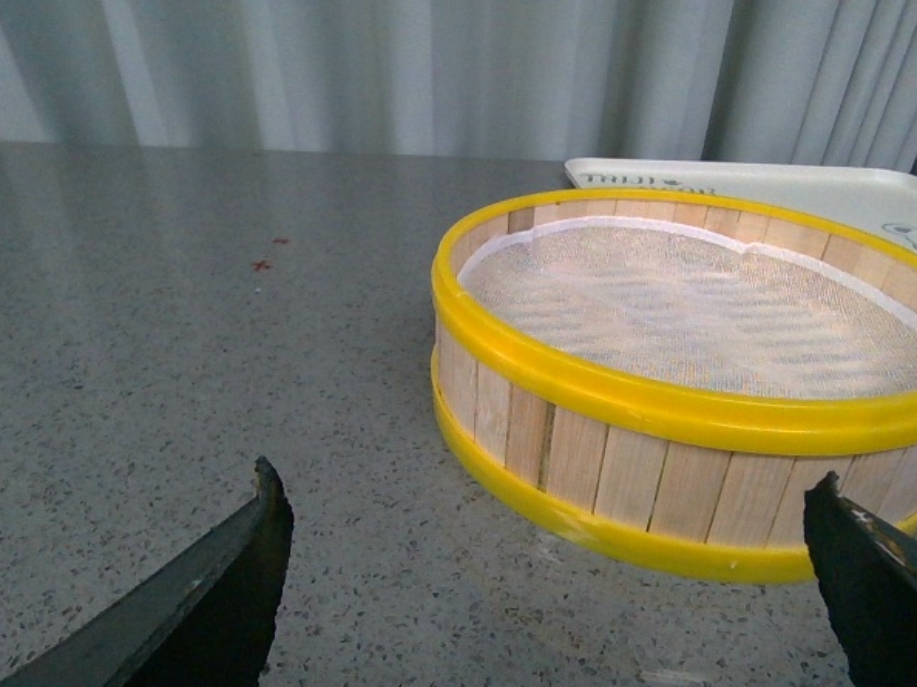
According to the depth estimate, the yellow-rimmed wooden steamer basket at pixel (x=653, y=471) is 18.2 cm from the camera.
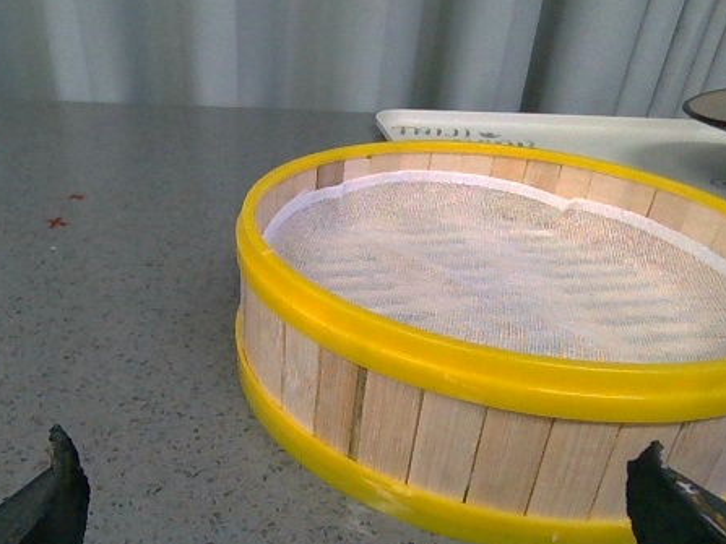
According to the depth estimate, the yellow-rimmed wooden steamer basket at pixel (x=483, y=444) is 18.1 cm from the camera.
